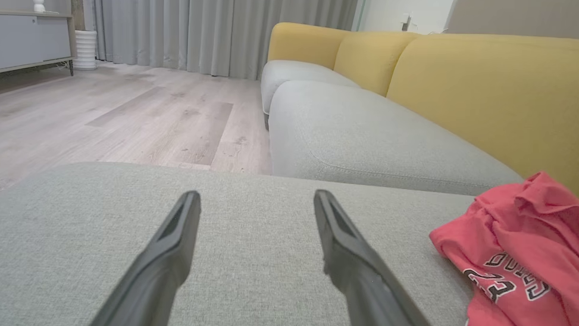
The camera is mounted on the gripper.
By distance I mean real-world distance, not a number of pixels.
How long would a straight line from the point at (366, 119) to the point at (288, 45) be? No need to be exact. Answer in a sentence. Answer: It's about 208 cm.
Along the viewing direction, how far away is the point at (452, 157)? No need to be exact. Answer in a sentence. Answer: I'd say 73 cm.
Distance of the point at (366, 119) from the lens? No need to be exact. Tell me briefly. Answer: 89 cm.
